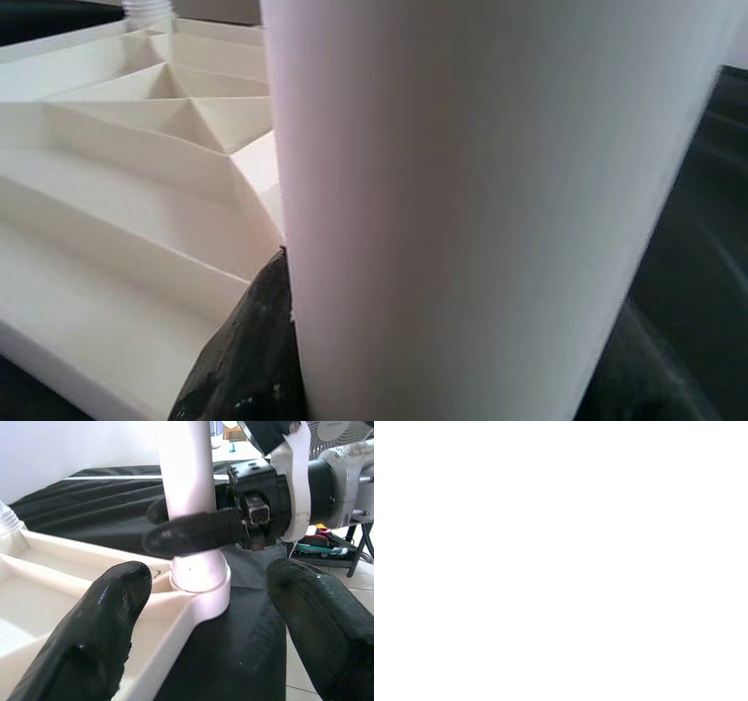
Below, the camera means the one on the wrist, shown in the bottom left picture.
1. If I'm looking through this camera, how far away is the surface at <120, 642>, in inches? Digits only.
2.7
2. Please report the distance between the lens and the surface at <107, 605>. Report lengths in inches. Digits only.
2.6
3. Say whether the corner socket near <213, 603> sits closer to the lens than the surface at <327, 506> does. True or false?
false
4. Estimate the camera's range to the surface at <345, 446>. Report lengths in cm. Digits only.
15.3
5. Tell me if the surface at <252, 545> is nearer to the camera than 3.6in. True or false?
false
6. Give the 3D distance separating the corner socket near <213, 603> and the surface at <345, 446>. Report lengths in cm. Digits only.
16.0
